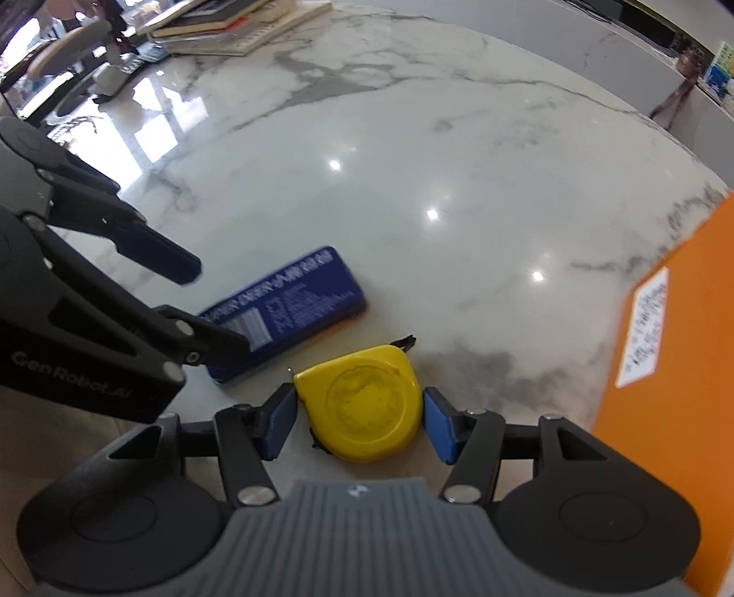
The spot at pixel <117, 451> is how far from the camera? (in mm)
60 mm.
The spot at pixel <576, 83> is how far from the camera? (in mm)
320 mm.
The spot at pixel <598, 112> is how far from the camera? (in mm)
290 mm.
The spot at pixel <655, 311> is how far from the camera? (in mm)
141 mm.
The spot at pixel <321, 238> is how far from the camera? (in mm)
209 mm.
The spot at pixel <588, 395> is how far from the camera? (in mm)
163 mm.
